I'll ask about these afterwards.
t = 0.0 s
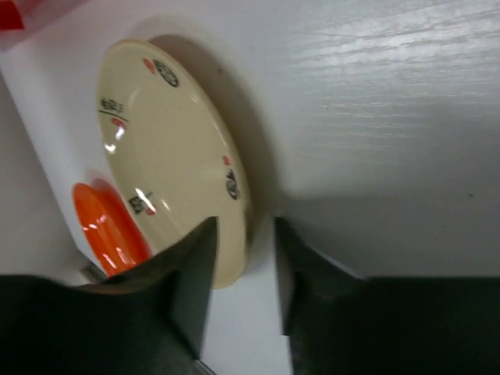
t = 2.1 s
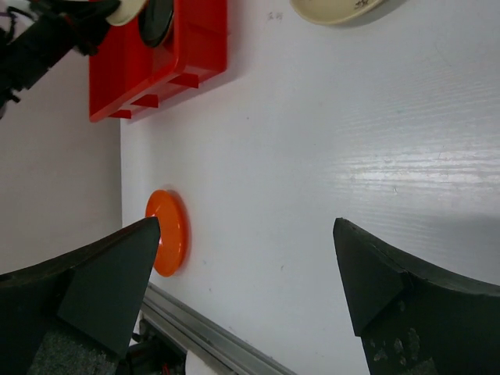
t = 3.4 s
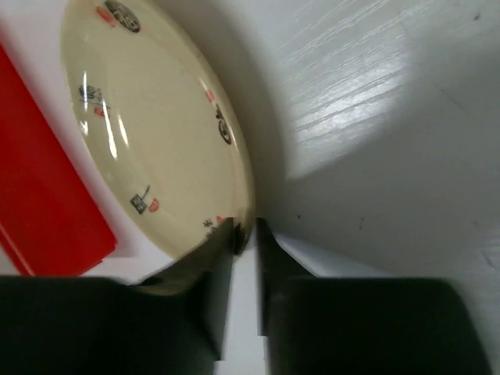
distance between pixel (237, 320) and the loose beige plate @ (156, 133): 5.7 inches
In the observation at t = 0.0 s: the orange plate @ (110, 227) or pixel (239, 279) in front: pixel (239, 279)
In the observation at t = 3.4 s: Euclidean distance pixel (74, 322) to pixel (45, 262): 12.0 inches
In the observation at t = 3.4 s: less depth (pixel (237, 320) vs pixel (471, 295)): pixel (471, 295)
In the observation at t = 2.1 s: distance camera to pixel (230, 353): 16.2 inches
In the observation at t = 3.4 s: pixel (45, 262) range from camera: 10.8 inches
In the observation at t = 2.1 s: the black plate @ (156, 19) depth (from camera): 19.5 inches
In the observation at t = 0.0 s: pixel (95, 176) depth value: 13.0 inches
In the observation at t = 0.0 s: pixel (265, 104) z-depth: 5.1 inches
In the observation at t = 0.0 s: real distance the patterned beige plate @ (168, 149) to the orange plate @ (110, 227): 6.2 inches
